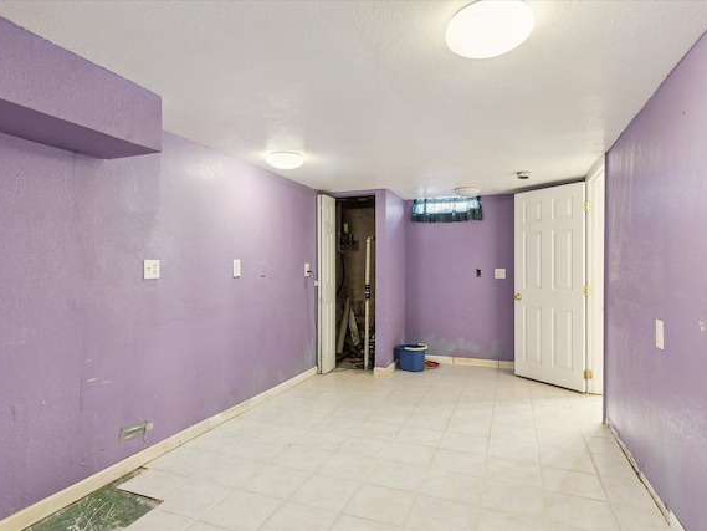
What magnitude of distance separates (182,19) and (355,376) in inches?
152

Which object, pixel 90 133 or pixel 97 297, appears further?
pixel 97 297

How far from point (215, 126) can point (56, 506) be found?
7.12 ft

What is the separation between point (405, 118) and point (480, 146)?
2.73ft

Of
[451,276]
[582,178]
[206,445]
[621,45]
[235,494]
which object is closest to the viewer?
[621,45]

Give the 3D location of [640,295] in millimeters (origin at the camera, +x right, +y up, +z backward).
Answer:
(1567, -163, -2350)

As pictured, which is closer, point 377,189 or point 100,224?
point 100,224

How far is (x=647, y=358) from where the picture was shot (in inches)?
87.8

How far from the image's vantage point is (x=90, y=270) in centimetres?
219

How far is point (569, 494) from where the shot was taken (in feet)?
7.31

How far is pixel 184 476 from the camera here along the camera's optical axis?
2361 millimetres

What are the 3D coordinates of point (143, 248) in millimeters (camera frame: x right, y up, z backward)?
(-1269, 105, -2517)

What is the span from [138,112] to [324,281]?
3040 mm

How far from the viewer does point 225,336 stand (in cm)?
323

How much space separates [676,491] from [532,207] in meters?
3.08

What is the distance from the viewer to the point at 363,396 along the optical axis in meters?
3.92

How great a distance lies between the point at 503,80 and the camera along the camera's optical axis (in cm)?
195

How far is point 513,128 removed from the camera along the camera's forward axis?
265 centimetres

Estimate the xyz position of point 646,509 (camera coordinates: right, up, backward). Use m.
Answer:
(1.42, -1.18, -2.08)

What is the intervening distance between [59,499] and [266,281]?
2.11 metres

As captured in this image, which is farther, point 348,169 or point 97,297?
point 348,169

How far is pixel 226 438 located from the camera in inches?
114

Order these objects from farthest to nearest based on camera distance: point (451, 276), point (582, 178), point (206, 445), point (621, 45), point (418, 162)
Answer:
point (451, 276)
point (582, 178)
point (418, 162)
point (206, 445)
point (621, 45)
